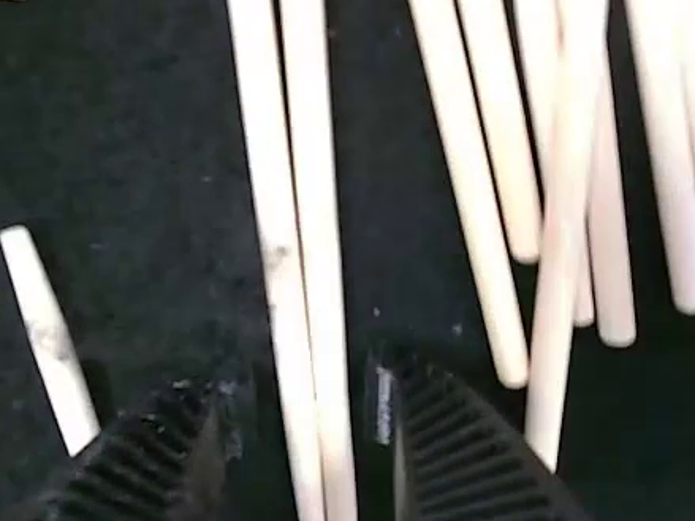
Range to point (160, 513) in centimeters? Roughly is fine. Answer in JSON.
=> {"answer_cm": 9}
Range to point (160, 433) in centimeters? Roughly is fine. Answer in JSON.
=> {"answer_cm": 10}
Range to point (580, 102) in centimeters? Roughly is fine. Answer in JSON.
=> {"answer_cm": 11}
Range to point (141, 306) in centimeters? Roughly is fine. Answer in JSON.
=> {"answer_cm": 12}
